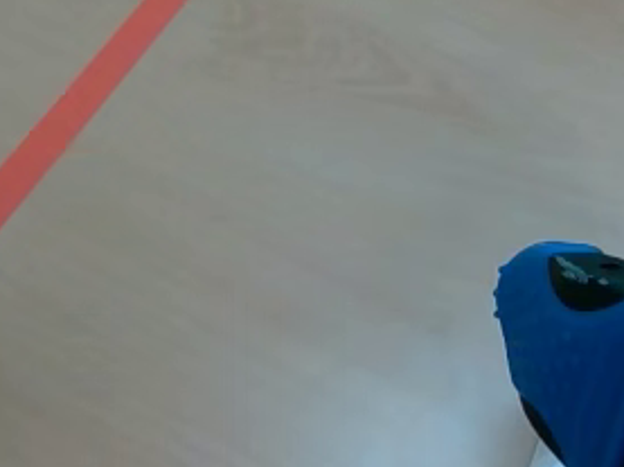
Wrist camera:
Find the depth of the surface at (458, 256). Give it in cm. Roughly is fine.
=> The surface at (458, 256) sits about 38 centimetres away.
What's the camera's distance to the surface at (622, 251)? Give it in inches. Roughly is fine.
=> 15 inches or so.
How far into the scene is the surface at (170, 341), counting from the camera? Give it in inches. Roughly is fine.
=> It's roughly 14 inches from the lens.
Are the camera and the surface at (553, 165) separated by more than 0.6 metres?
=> No.
